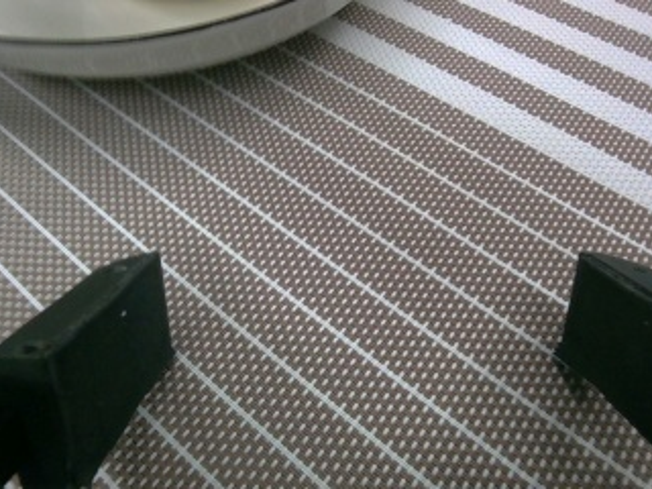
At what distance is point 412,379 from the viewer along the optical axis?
0.094 metres

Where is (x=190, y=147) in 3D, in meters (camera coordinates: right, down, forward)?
(-0.038, -0.027, 0.125)

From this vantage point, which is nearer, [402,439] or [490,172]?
[402,439]

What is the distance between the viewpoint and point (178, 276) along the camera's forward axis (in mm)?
106

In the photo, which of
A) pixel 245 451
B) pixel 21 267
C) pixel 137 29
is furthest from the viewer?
pixel 137 29

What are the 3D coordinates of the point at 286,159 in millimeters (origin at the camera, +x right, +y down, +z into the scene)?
(-11, -23, 122)

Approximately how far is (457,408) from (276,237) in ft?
0.186

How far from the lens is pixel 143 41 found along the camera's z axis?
0.099 m

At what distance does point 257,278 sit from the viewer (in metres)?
0.106

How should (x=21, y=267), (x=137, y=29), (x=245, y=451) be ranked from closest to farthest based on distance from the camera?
(x=245, y=451) < (x=21, y=267) < (x=137, y=29)

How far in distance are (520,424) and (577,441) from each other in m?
0.011

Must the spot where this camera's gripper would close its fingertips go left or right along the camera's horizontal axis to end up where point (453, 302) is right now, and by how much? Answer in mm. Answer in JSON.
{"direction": "right", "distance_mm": 20}

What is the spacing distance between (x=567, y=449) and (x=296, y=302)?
0.206 feet

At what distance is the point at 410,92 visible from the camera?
13.4cm

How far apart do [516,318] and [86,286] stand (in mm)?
87

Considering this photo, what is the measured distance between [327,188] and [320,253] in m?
0.019

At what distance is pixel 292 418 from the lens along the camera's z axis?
3.55 inches

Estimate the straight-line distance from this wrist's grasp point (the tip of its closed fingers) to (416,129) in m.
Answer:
0.045

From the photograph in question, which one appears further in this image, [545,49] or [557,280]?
[545,49]

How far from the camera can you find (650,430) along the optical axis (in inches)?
2.67

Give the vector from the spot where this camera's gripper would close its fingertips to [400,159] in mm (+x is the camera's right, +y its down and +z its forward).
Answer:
(11, -30, 10)

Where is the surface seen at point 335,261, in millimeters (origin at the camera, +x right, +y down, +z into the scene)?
(2, 4, 107)

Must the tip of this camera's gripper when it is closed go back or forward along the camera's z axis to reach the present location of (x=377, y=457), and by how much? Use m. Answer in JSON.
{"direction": "back", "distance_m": 0.026}

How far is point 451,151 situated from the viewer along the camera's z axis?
12.3cm

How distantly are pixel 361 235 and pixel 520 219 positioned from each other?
4.1 cm

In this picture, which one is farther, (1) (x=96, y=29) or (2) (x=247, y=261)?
(1) (x=96, y=29)

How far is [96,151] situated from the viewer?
0.409 feet
